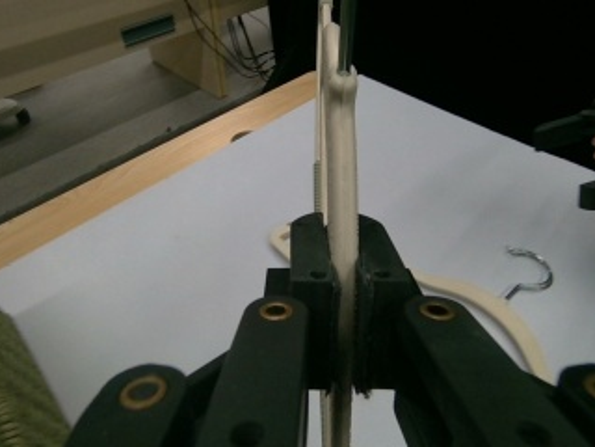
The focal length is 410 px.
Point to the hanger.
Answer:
(343,187)

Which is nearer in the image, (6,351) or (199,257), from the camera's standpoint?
(6,351)

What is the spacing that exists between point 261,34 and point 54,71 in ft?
3.141

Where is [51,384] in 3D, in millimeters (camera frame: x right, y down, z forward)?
(-208, 136, 335)

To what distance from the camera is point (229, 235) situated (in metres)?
0.451

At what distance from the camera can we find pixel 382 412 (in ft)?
1.052

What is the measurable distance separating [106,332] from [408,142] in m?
0.445

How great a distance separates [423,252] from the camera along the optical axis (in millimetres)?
434

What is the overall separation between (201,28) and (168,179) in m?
1.291

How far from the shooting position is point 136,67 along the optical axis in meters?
2.026

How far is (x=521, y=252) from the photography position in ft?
1.414

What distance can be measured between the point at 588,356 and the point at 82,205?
569 mm

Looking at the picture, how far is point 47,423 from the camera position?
26.1 cm

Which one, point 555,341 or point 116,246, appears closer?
point 555,341

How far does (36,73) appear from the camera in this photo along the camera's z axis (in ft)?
4.171

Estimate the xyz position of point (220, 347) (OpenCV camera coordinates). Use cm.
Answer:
(-6.9, 11.0, 35.9)

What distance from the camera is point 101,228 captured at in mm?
458

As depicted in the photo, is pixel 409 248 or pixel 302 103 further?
pixel 302 103
